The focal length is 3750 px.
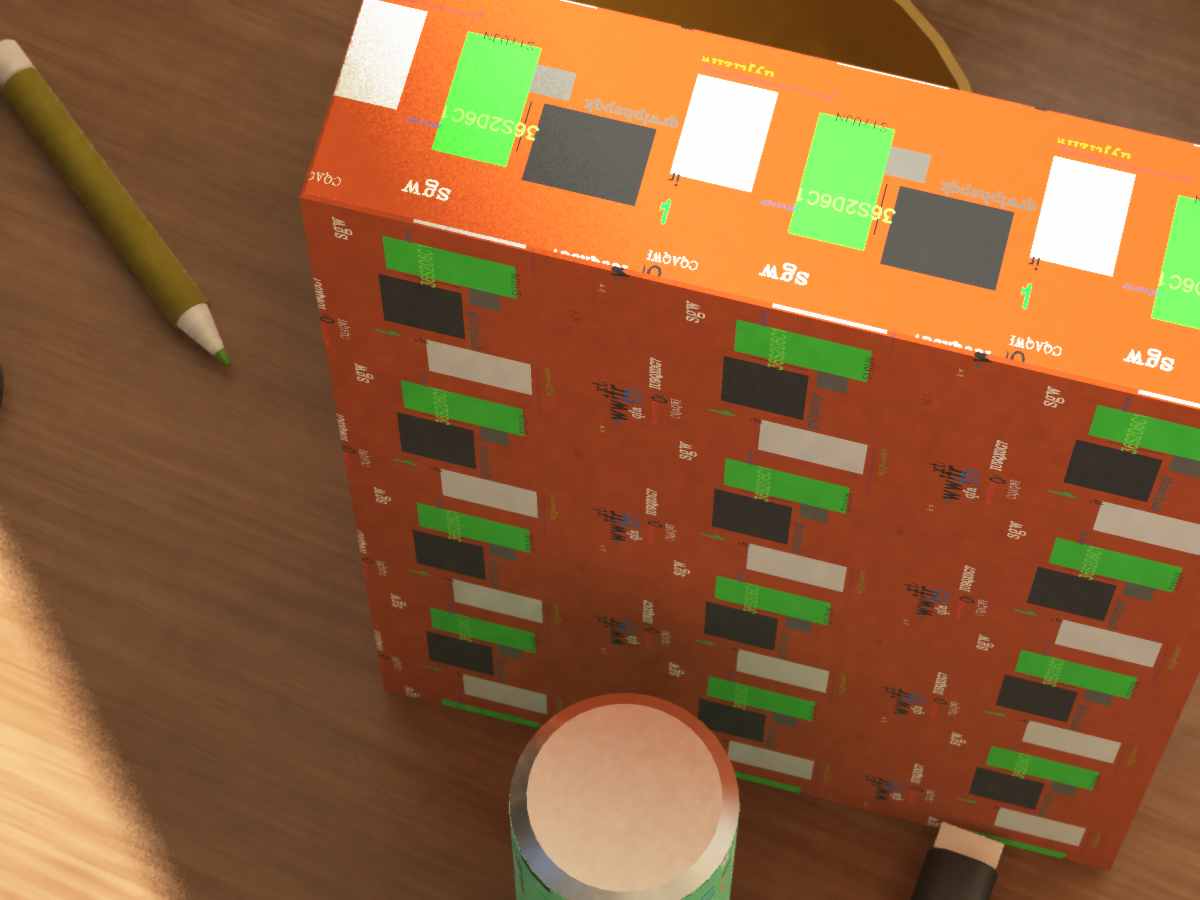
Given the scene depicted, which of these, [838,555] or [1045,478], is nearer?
[1045,478]

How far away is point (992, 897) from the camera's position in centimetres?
98.9

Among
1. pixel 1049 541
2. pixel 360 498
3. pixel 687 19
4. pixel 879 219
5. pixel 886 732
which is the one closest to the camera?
pixel 879 219

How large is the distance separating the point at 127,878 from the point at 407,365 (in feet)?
0.819

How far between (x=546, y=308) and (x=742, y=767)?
271 millimetres

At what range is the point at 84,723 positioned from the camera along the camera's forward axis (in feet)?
3.306

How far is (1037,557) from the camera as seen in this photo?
31.64 inches

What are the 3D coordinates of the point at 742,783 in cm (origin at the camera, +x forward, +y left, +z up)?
(100.1, -3.8, -8.9)

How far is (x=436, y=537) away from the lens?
890 mm

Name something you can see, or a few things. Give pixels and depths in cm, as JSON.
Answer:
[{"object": "marker", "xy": [107, 199], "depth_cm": 105.4}]

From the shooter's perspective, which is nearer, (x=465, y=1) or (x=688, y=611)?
(x=465, y=1)

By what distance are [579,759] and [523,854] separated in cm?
2.5

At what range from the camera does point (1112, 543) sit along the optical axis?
0.786 metres

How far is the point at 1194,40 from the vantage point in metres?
1.086

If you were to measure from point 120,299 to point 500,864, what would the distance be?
0.647 ft

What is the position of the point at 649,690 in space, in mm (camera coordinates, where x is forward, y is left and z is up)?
(953, -13, -61)

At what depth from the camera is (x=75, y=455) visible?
1.037 metres

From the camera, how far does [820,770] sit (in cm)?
97.7
